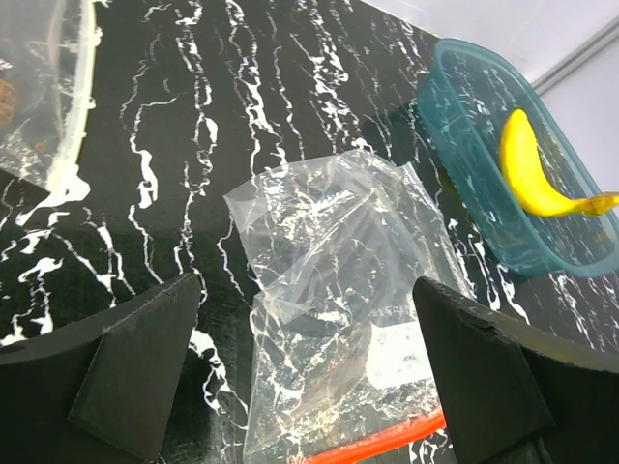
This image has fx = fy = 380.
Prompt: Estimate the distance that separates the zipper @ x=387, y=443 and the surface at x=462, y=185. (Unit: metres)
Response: Measured in 3D, the distance from the zipper @ x=387, y=443 to the surface at x=462, y=185 is 0.34 m.

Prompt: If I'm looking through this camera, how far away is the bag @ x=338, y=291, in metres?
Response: The range from the camera to the bag @ x=338, y=291 is 0.33 m.

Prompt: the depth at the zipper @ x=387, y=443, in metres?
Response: The depth at the zipper @ x=387, y=443 is 0.29 m.

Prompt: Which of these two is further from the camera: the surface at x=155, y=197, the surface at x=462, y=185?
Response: Of the two, the surface at x=155, y=197 and the surface at x=462, y=185, the farther is the surface at x=462, y=185.

